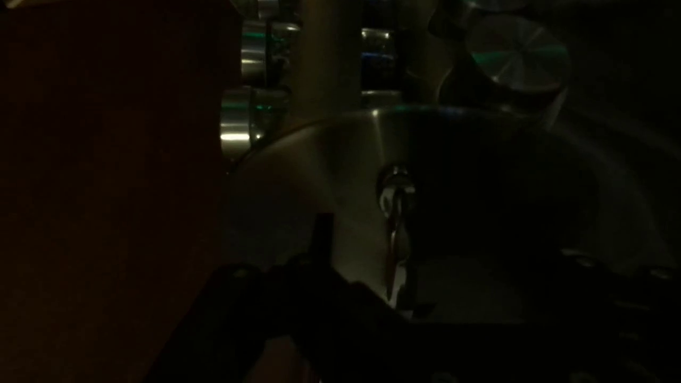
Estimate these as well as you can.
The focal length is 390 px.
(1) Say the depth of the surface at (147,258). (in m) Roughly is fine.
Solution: Approximately 0.26 meters
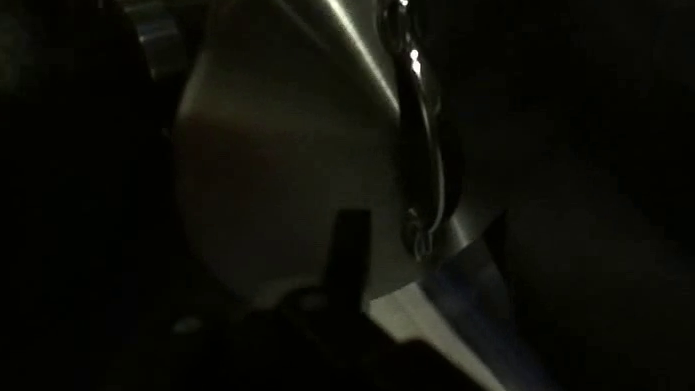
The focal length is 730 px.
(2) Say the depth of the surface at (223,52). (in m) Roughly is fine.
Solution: Approximately 0.24 meters
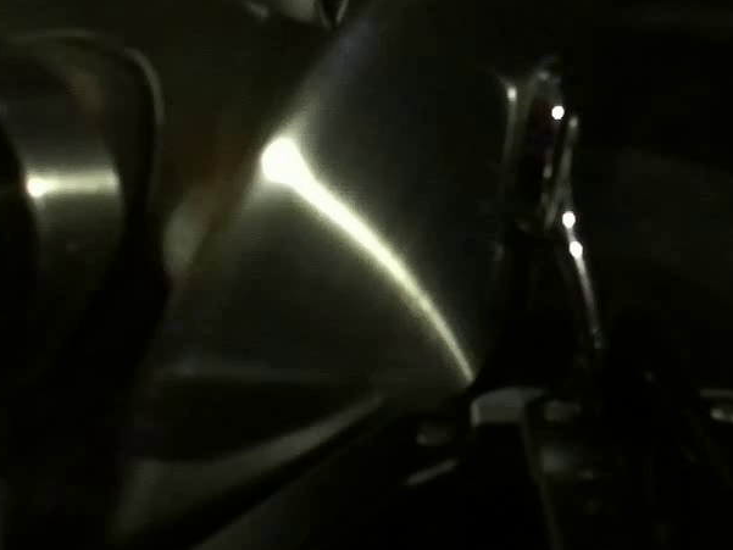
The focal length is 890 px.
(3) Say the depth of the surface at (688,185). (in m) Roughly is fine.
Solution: Approximately 0.35 meters
